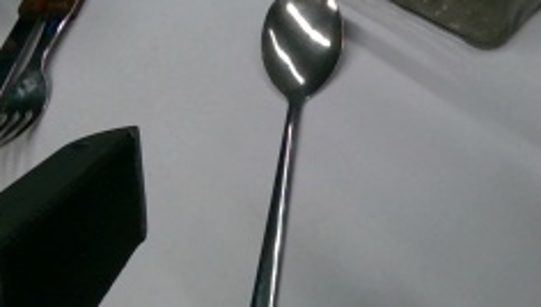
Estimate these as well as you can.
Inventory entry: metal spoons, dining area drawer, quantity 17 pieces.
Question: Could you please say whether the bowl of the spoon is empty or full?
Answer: The bowl of the spoon is empty.

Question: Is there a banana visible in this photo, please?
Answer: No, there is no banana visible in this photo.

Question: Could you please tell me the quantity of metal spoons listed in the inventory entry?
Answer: The inventory entry lists 17 pieces.

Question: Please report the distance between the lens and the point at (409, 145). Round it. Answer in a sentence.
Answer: That's 18 cm.

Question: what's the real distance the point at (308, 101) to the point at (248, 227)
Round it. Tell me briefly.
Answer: roughly 6 cm

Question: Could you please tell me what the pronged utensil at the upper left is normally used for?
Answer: It is a fork, normally used for picking up and eating food.

